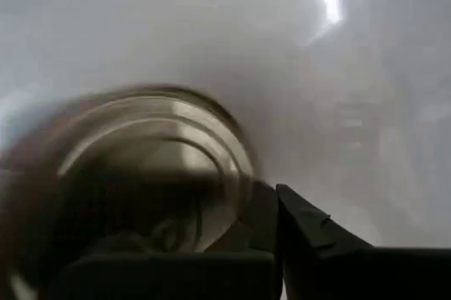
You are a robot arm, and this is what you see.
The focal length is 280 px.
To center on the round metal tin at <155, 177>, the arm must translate left.
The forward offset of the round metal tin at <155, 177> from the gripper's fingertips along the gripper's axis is 13 millimetres.
